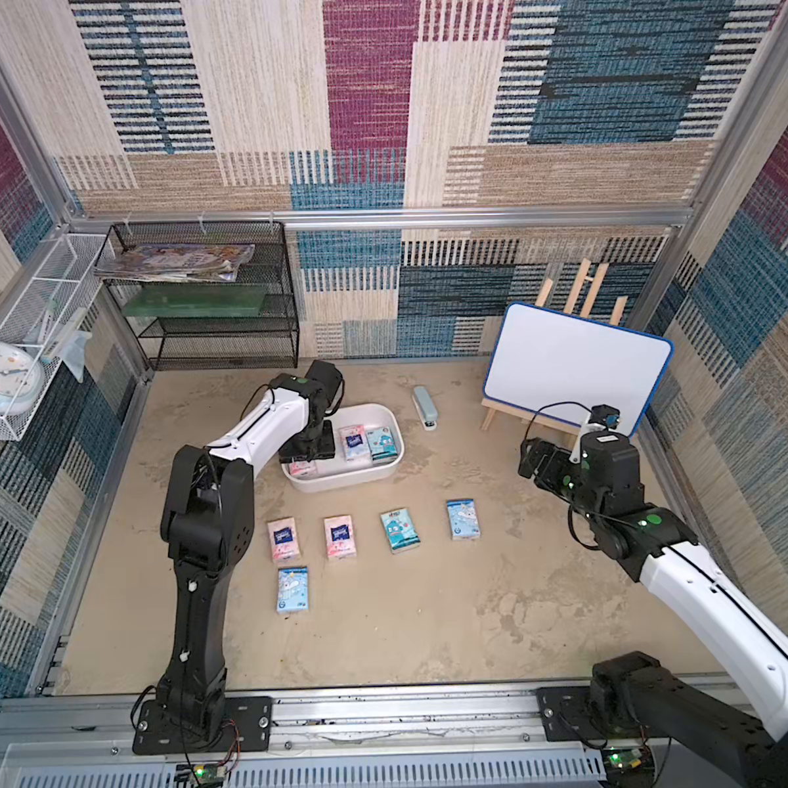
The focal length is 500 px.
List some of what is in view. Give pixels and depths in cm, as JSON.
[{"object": "teal cartoon tissue pack", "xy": [398, 526], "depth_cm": 92.5}, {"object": "green board on shelf", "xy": [152, 300], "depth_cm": 100.2}, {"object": "colourful magazine", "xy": [132, 266], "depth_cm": 84.4}, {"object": "black wire shelf rack", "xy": [165, 343], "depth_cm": 115.7}, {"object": "green white tissue pack", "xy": [381, 441], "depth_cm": 104.1}]
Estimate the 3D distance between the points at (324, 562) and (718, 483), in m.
0.757
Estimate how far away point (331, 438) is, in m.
0.913
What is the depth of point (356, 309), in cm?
115.6
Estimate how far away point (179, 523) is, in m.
0.574
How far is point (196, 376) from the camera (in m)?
1.208
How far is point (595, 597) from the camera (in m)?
0.867
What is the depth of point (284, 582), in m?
0.861
